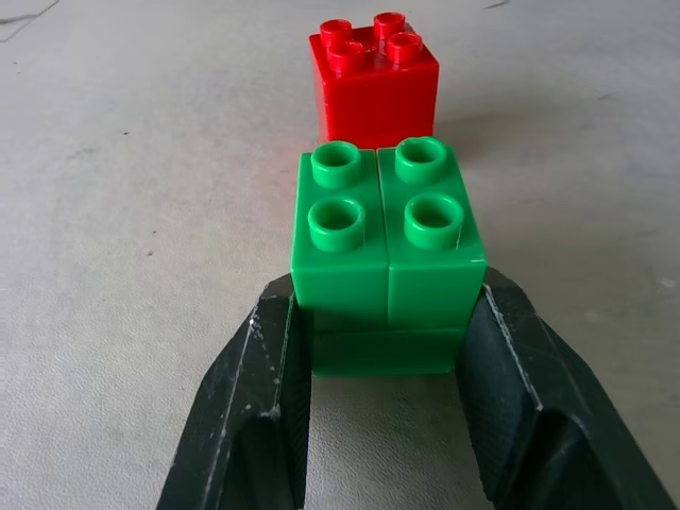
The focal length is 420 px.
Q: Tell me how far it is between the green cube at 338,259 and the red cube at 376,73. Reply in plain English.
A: Around 0.058 m, point to point.
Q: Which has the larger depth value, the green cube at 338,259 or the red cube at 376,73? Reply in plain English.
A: The red cube.
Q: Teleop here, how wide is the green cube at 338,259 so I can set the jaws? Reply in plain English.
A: About 0.016 m, judging by the image.
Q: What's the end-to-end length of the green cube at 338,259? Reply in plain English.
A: Probably 0.040 m.
